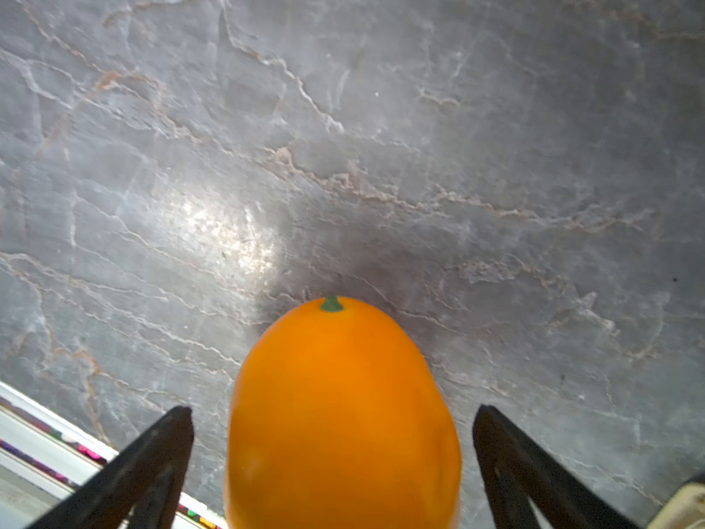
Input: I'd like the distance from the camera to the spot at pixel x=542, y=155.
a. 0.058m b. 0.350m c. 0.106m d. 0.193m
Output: c
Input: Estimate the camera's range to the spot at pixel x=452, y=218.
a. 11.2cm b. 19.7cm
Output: a
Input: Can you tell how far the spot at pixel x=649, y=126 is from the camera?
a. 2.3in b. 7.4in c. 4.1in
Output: c
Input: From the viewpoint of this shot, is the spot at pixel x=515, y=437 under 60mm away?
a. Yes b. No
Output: b
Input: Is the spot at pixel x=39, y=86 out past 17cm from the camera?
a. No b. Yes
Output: a
